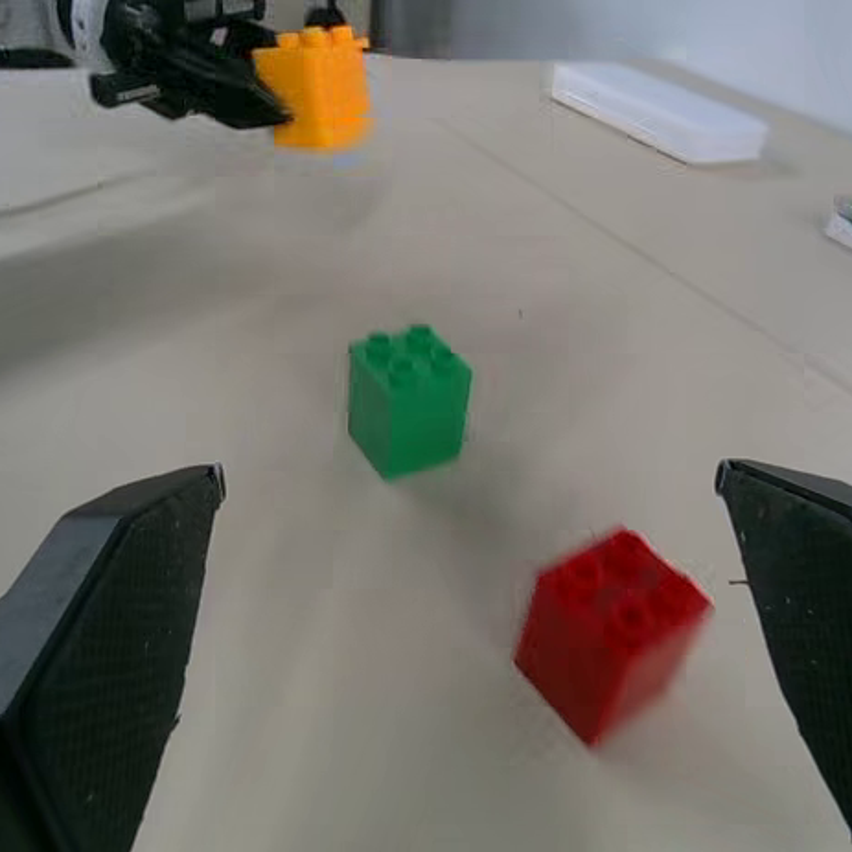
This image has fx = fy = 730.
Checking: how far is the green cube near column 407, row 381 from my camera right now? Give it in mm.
Close to 228 millimetres.
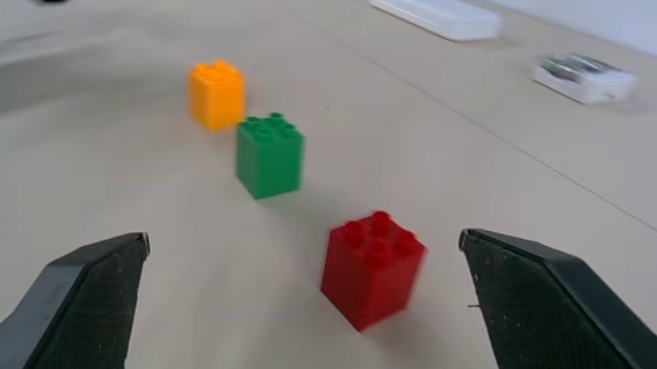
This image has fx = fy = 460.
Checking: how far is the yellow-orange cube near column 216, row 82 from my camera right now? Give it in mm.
Close to 318 millimetres.
